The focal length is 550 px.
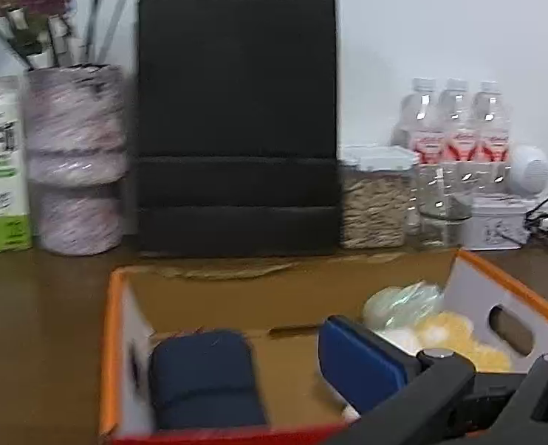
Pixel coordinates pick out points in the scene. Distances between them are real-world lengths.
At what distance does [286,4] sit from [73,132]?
0.307 meters

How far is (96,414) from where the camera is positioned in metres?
0.372

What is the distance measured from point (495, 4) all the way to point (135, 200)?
2.092ft

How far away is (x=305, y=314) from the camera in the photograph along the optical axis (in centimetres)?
50.9

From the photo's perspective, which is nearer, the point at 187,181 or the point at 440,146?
the point at 187,181

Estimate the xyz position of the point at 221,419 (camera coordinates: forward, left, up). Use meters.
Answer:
(0.311, 0.027, -0.116)

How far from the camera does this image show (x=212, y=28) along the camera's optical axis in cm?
64.3

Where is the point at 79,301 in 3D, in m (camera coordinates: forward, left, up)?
(0.555, 0.203, -0.086)

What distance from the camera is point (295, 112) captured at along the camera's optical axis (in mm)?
677

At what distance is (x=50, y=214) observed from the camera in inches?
26.50

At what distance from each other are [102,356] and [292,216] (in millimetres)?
331

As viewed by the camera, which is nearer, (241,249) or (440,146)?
(241,249)

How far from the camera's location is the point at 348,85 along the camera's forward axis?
0.791 meters

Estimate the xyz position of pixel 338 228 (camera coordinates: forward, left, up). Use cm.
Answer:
(73.9, -8.7, -0.8)

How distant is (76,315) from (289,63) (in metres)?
0.387

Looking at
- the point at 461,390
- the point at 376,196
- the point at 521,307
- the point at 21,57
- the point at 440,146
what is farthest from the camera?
the point at 440,146

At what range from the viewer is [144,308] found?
1.544 feet

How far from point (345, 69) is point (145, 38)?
0.302m

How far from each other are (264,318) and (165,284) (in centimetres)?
9.7

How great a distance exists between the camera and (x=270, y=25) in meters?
0.648

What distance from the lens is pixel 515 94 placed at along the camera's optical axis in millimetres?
838

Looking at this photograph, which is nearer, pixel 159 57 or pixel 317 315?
pixel 317 315

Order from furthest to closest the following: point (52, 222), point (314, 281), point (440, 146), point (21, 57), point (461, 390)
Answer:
point (440, 146), point (52, 222), point (21, 57), point (314, 281), point (461, 390)
